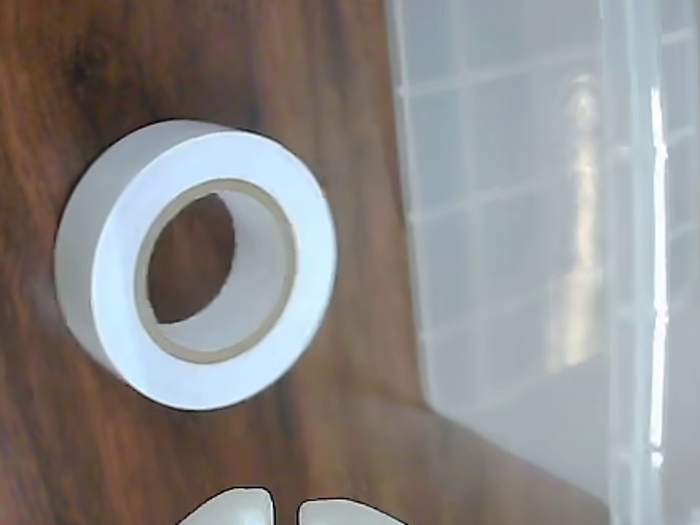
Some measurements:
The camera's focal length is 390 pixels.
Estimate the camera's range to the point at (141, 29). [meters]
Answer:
0.159 m
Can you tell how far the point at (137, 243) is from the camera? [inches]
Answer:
5.4 in
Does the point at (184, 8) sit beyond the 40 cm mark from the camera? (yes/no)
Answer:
No
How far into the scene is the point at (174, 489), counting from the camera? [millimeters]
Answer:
169 mm
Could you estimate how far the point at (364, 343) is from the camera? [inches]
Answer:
7.8 in
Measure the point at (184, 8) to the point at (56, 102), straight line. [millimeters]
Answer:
58 mm
